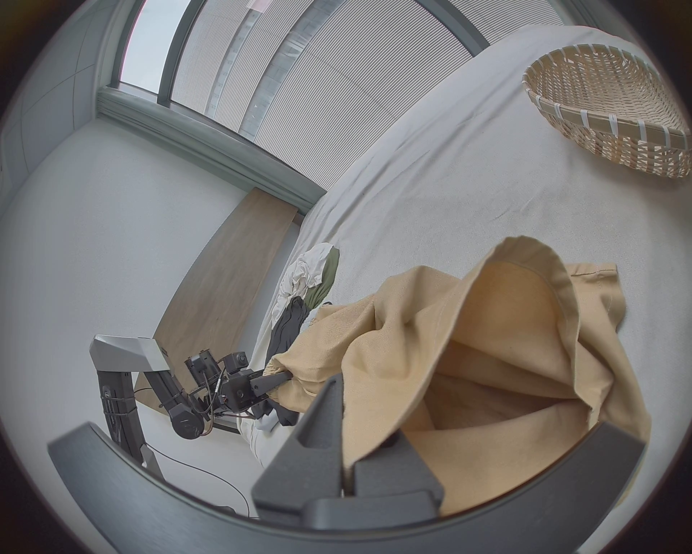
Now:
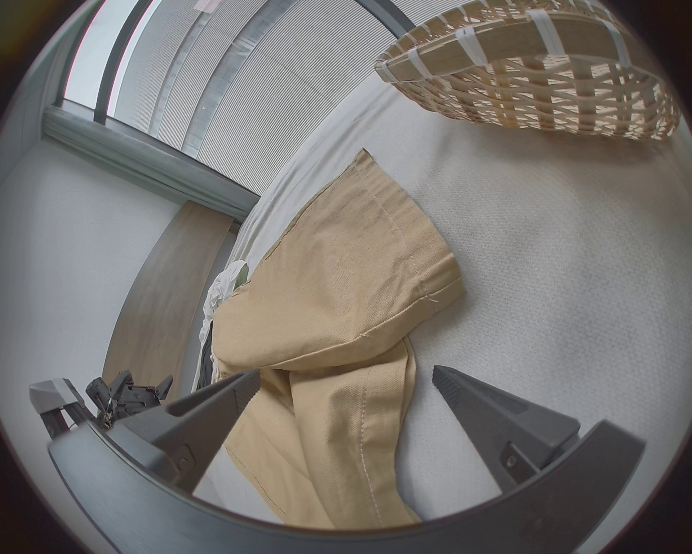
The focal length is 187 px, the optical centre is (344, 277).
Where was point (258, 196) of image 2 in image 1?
[324, 189]
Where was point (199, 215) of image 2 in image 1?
[265, 202]
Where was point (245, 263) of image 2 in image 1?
[333, 246]
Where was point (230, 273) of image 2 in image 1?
[317, 254]
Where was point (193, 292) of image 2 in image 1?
[256, 273]
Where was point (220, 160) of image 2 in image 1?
[289, 151]
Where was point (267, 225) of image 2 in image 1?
[361, 211]
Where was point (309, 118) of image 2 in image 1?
[381, 116]
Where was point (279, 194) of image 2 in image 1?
[371, 183]
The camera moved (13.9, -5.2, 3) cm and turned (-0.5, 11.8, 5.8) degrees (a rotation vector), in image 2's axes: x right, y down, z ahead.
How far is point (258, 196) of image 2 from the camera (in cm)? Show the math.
Same point in image 1: (324, 189)
Lens distortion: too large to triangulate
Depth ≈ 117.5 cm
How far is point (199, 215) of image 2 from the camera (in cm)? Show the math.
Same point in image 1: (265, 202)
Lens distortion: too large to triangulate
Depth ≈ 106.3 cm
